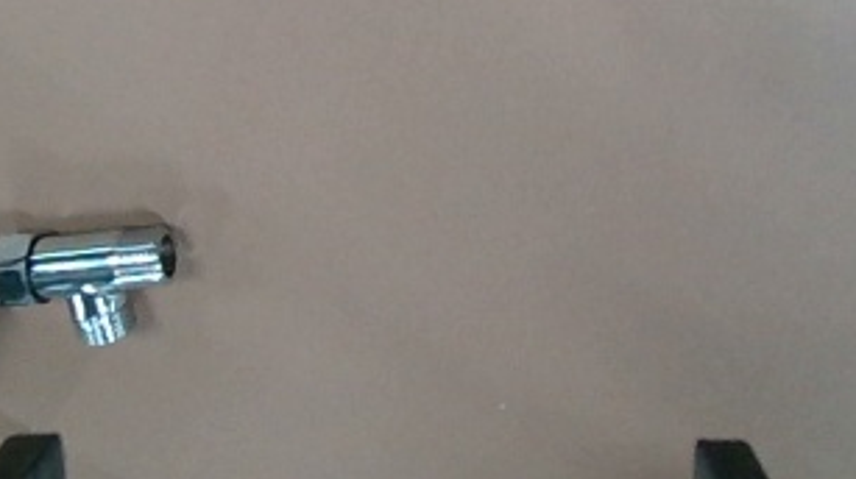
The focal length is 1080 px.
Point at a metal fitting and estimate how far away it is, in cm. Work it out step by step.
Position in the image: (93, 268)
Endpoints: (81, 231), (88, 343)
Size in the image = √((88 − 81)² + (343 − 231)²) = 112 px
Physical size ≈ 3.9 cm
Distance from the camera = focal length × physical size / size in the image = 1080 × 3.9 / 112 = 37.6 cm
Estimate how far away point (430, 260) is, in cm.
36.2
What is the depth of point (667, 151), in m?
0.341
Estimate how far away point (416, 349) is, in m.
0.375
